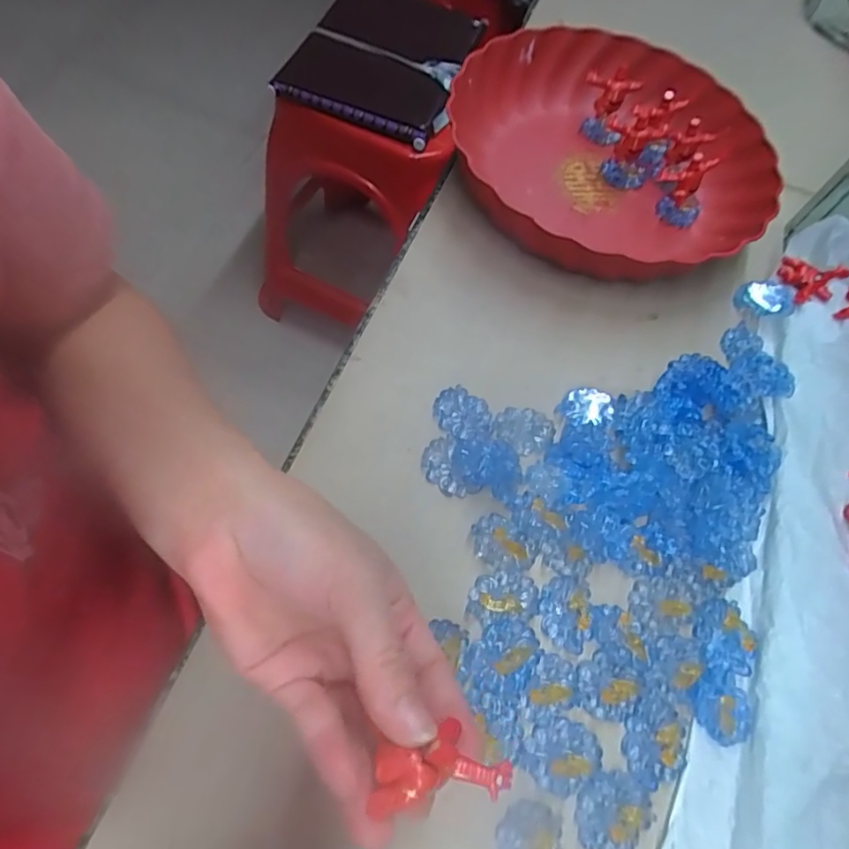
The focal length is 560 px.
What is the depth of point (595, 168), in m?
0.40
